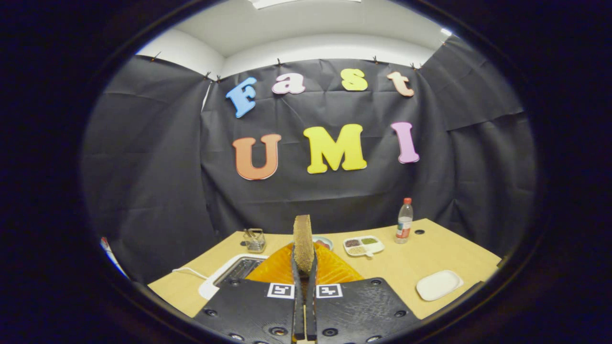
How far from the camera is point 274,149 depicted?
0.930 meters

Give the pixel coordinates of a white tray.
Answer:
[439,284]

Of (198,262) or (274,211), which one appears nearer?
(198,262)

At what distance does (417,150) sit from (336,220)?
2.482 ft

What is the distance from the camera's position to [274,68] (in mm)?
903

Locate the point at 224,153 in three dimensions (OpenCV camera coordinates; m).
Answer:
(-0.574, -0.169, 0.912)

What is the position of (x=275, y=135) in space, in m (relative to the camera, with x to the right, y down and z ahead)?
(-0.221, -0.288, 0.934)

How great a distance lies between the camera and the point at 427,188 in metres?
0.835

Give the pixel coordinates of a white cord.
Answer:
(198, 274)

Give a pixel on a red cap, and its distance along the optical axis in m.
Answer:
(407,200), 0.531 m

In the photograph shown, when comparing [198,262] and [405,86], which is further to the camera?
[405,86]

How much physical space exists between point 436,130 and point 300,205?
1144 mm

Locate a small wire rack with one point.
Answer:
[255, 240]

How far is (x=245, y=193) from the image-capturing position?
0.912 meters

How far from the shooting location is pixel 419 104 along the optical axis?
79.7 cm

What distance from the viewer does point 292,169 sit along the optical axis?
91.9 centimetres

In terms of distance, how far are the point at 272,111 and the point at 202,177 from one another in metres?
0.704

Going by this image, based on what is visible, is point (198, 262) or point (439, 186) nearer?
point (198, 262)

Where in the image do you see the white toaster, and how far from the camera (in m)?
(224, 275), 0.214 m

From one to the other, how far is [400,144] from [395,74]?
68.9 centimetres

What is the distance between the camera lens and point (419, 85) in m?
0.771

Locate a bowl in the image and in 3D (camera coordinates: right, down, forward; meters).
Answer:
[325, 241], at (0.069, 0.352, 0.649)

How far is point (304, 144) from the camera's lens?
3.018 feet
